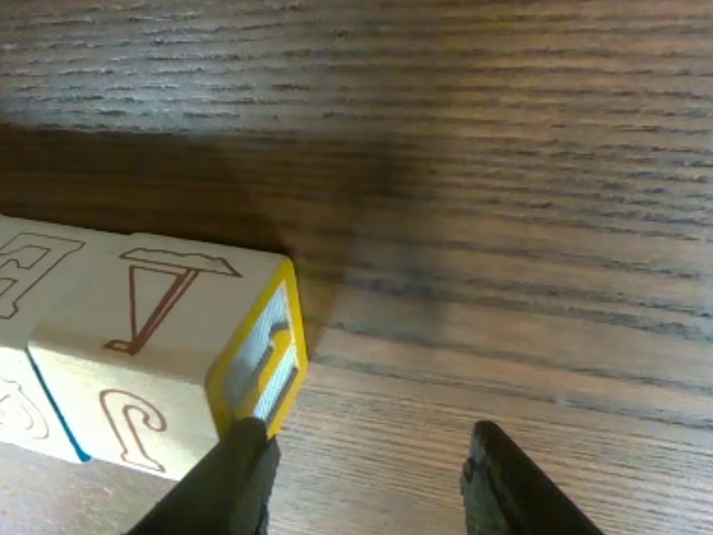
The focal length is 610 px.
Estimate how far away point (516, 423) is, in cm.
11.3
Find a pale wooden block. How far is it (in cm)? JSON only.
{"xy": [167, 348], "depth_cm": 9.1}
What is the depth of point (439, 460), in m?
0.13
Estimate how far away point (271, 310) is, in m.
0.10
